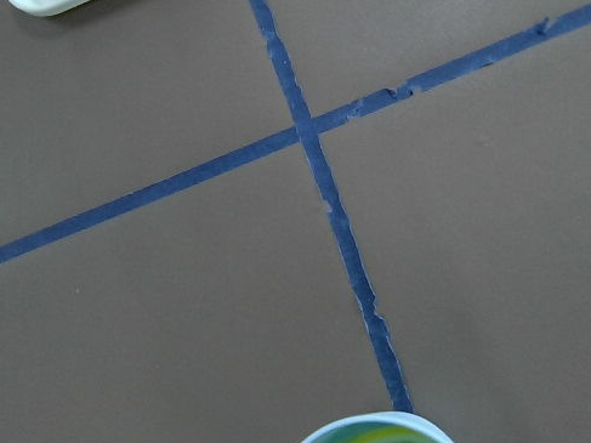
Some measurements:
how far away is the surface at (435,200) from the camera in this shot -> about 279 mm
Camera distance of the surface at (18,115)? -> about 348 mm
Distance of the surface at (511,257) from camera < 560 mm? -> yes
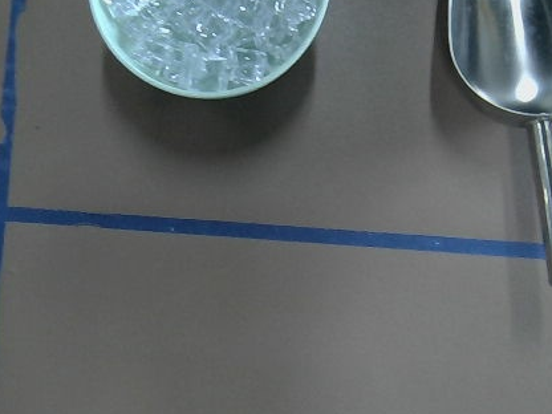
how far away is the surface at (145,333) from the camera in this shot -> about 393 mm
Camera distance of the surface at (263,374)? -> about 388 mm
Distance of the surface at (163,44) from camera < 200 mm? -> no
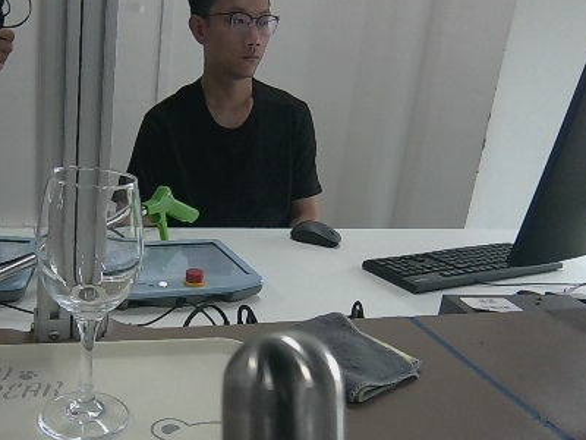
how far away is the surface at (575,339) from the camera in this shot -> about 836 mm
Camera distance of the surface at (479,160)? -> about 2354 mm
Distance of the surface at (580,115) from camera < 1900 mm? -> yes
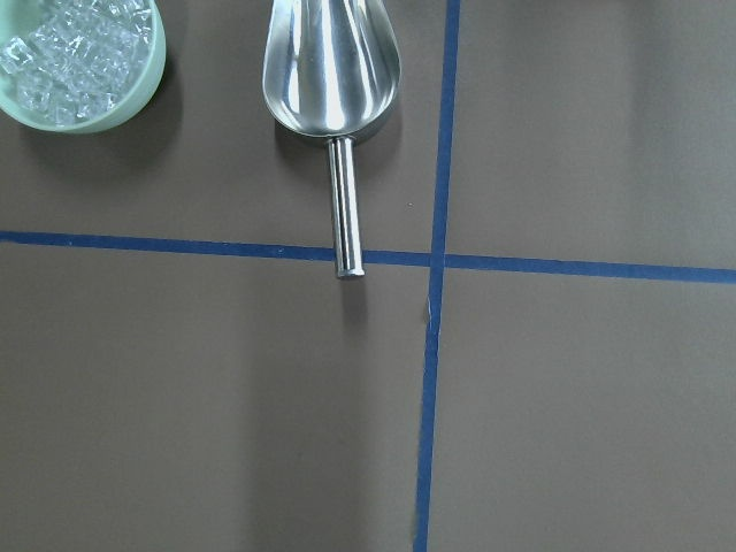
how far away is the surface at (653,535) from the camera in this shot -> about 371 mm
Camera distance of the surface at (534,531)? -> about 378 mm
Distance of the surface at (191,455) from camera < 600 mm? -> yes
